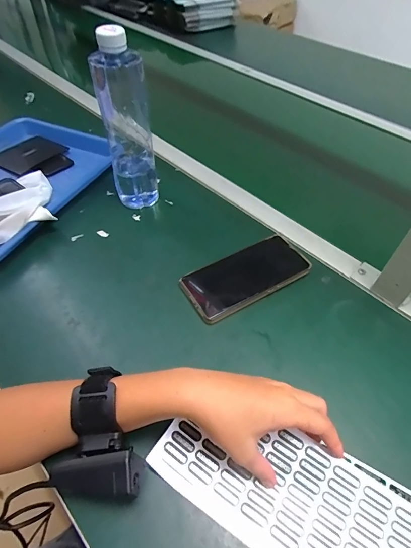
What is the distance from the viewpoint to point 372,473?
29.6 centimetres

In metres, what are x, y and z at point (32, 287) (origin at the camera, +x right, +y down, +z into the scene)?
(-0.222, 0.017, 0.420)

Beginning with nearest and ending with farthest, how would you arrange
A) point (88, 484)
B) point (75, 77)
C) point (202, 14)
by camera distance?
point (88, 484) < point (202, 14) < point (75, 77)

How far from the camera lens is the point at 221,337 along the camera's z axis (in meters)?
0.382

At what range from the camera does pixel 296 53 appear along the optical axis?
1.372 m

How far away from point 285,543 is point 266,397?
115 mm

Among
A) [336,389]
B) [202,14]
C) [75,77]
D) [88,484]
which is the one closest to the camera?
[88,484]

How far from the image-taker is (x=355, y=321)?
0.397 meters

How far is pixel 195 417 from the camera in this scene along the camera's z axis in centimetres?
25.1

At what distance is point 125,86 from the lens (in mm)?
411

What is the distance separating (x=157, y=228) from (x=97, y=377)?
28.3 cm

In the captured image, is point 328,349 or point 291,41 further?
point 291,41

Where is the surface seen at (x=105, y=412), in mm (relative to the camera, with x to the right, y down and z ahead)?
(-79, 108, 256)

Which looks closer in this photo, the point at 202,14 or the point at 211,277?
the point at 211,277

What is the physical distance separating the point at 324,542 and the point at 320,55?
1.611m

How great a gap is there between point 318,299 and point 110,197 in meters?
0.365

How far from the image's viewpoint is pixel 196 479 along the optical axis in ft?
0.936

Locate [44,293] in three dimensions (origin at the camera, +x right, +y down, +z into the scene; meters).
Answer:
(-0.204, 0.024, 0.412)

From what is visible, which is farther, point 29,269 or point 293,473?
point 29,269

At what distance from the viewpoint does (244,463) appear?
25.6cm

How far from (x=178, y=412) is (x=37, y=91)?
85.8cm

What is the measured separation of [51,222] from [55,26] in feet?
5.139

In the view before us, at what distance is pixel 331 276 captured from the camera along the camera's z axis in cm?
44.3
